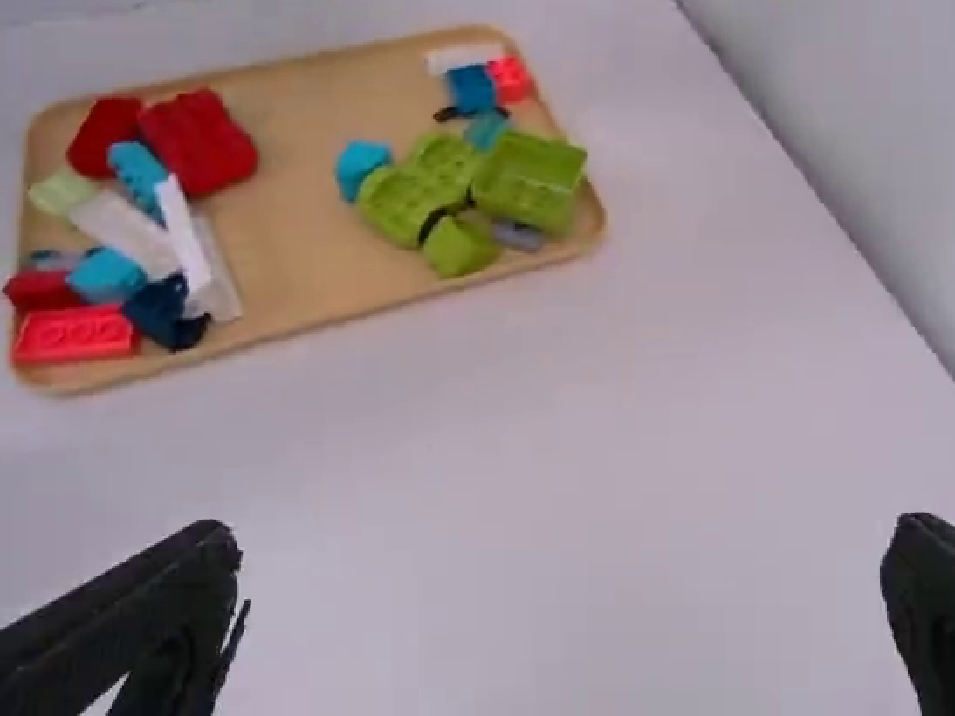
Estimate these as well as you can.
Q: On which side, left or right, of the fingers is the tan tray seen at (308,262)?
A: left
Q: What forward distance along the gripper's pointing direction separates the fingertips from the tan tray? Answer in meters.
A: 0.353 m
